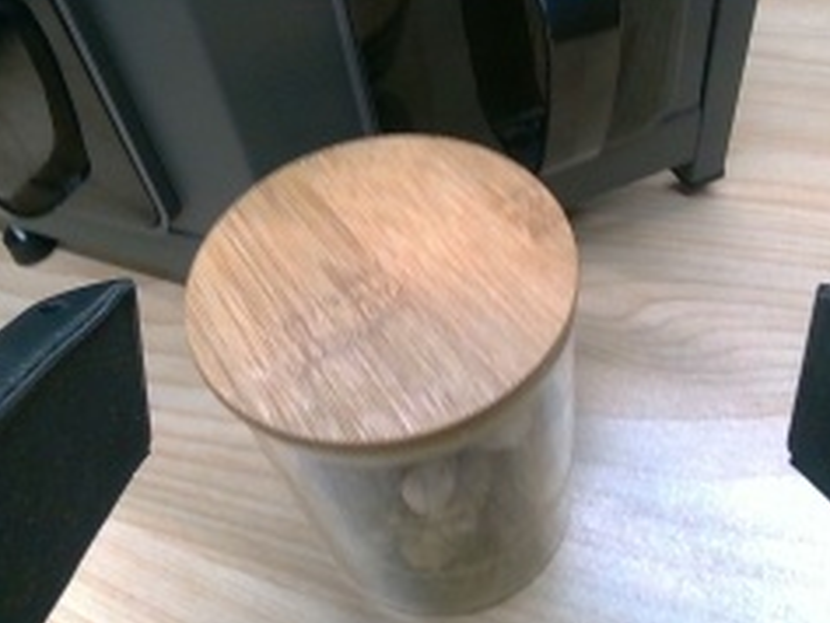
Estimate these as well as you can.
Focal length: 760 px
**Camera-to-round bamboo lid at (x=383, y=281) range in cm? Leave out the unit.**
12.7

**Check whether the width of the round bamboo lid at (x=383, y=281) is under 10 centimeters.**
Yes.

